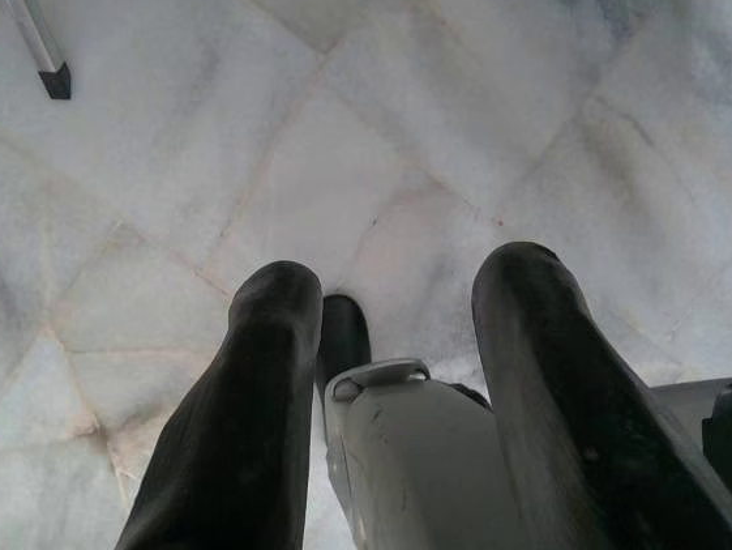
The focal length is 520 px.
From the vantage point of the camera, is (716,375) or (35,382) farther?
(716,375)

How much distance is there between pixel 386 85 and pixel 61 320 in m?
0.458

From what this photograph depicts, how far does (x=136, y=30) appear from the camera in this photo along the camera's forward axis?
573 millimetres

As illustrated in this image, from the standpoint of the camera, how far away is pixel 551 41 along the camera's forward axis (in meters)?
0.625

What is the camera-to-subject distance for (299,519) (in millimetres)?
70

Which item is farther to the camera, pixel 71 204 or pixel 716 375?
pixel 716 375

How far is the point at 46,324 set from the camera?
0.581 meters

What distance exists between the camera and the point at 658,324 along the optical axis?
2.181ft

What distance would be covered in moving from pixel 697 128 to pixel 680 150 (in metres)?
0.036

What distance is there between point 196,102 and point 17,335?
330mm

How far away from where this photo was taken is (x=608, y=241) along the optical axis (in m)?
0.647

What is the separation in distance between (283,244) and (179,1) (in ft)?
0.973

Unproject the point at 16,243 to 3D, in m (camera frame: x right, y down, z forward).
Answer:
(-0.391, -0.035, 0.572)

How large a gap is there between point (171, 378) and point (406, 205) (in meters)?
0.337

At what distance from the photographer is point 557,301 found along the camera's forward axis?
0.080 metres

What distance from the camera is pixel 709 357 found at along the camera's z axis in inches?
26.71

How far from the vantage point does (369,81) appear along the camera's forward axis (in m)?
0.604

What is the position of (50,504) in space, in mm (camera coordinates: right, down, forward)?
(-364, 265, 592)

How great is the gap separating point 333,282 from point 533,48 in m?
0.367

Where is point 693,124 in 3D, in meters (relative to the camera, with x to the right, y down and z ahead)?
(0.411, -0.188, 0.654)
